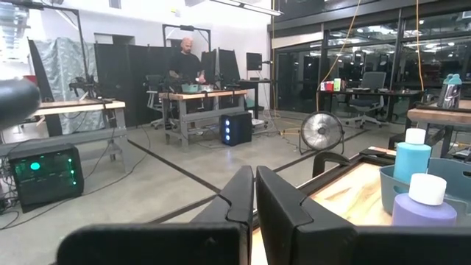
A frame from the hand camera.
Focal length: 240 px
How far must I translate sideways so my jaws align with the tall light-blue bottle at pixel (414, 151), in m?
0.299m to the right
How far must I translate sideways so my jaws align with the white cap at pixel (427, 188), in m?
0.216m to the right
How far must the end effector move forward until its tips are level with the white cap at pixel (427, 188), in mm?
146mm
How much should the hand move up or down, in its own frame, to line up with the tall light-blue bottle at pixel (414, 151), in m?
0.113m down
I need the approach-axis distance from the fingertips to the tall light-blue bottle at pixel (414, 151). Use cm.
28.2cm
